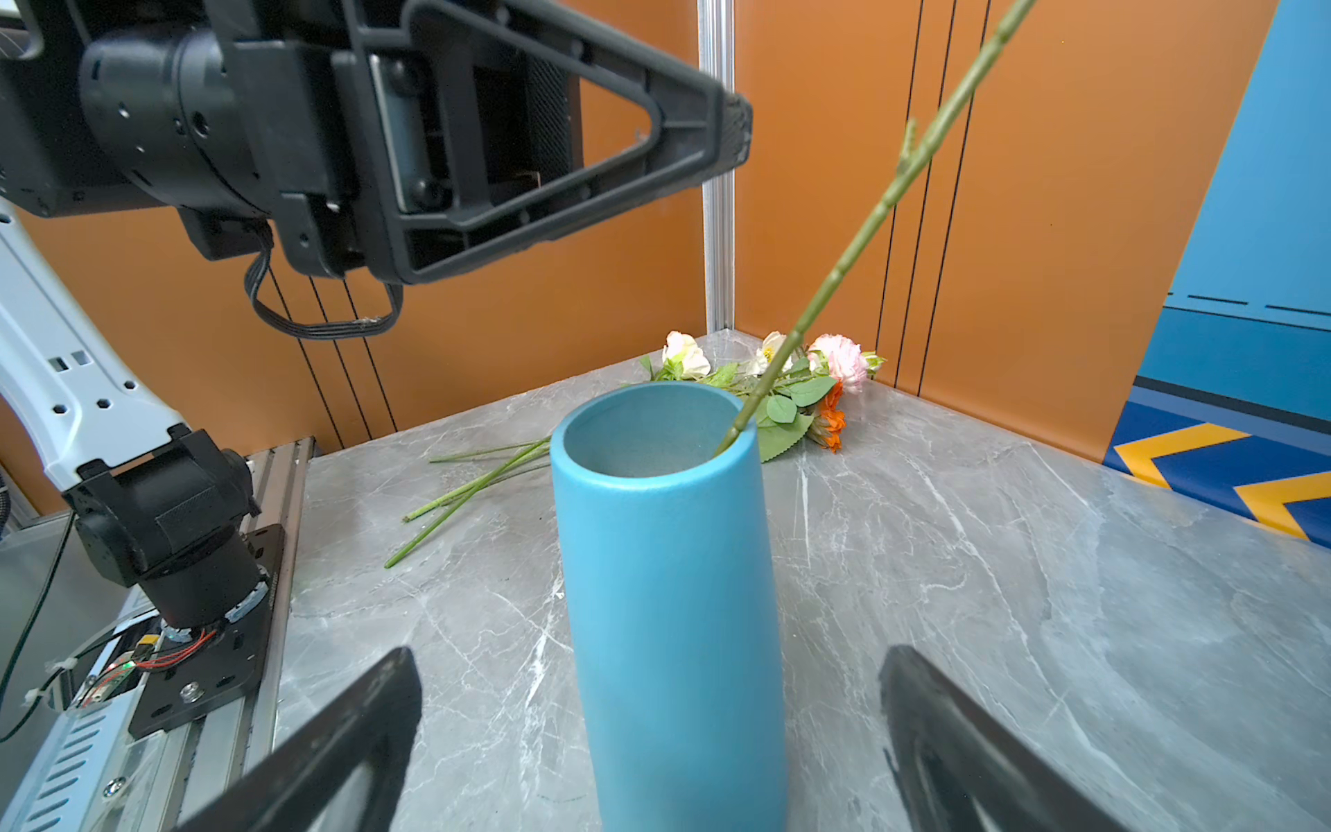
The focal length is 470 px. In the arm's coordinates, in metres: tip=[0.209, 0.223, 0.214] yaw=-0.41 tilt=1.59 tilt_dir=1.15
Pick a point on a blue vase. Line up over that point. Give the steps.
Blue vase: pixel (658, 509)
Where the gripper would land: below the image
Error right in the image ≈ 0.005 m
Error up in the image ≈ 0.044 m
Image right, in the arm's axes = (cos(yaw), sin(yaw)) = (cos(-0.41), sin(-0.41)) = (0.917, -0.399)
Image up, in the arm's axes = (-sin(yaw), cos(yaw)) = (0.399, 0.917)
Move = error right × image right + error up × image up = 0.005 × (0.917, -0.399) + 0.044 × (0.399, 0.917) = (0.022, 0.038) m
Target = tip + move = (0.209, 0.223) + (0.022, 0.038) = (0.231, 0.261) m
Length of the move = √(0.022² + 0.038²) = 0.044 m
Already lined up (within 0.02 m)? 0.044 ≥ 0.02, so no
